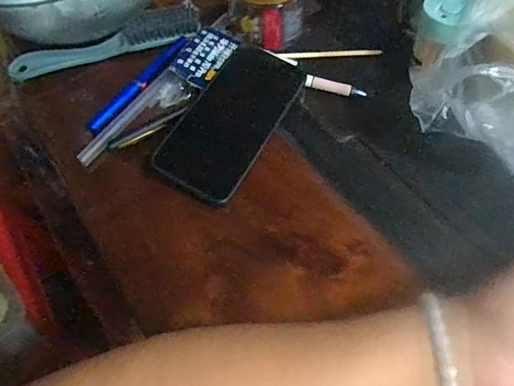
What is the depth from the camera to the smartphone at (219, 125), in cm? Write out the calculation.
Edges: (273, 54), (183, 190)
Actual size parallel to the image plane ~ 14.7 cm
Apparent size = sqrt((273 - 183)**2 + (190 - 54)**2) = 163 px
Focal length ~ 460 px
Distance = focal length * actual size / apparent size = 460 * 14.7 / 163 = 41.5 cm
